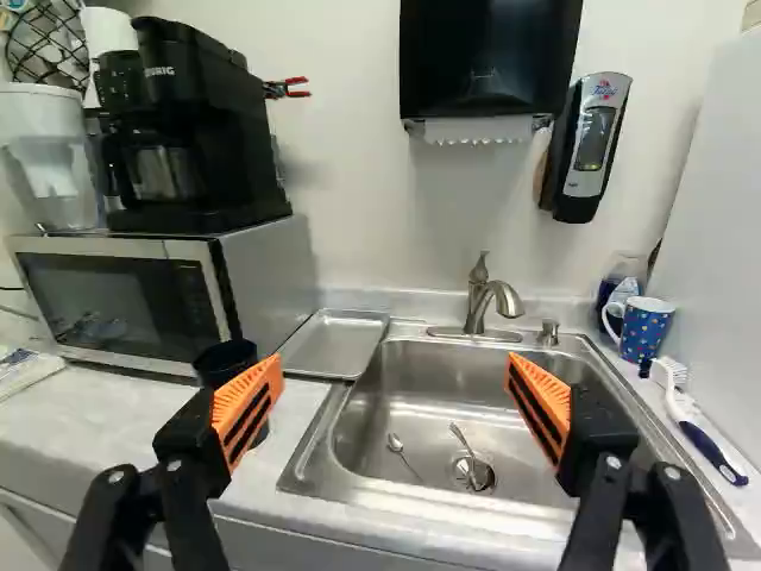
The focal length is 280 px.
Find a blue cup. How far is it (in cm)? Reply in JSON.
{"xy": [646, 326], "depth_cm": 62.2}
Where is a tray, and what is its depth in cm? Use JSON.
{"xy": [338, 347], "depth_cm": 71.3}
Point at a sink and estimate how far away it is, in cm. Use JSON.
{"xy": [433, 380], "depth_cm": 75.2}
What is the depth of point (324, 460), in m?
0.449
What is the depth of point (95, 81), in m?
0.474
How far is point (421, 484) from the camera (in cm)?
46.0
